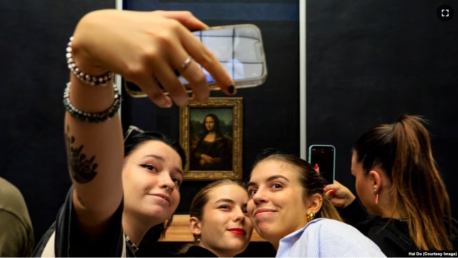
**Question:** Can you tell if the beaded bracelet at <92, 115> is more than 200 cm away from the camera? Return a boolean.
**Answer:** false

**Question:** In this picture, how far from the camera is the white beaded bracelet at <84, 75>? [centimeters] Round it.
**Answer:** 83

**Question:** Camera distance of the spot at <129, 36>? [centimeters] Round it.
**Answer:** 76

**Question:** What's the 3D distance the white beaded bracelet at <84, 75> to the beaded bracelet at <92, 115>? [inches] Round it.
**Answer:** 2

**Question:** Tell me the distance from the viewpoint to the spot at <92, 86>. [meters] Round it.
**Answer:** 0.84

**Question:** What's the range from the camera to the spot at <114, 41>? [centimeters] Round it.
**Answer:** 76

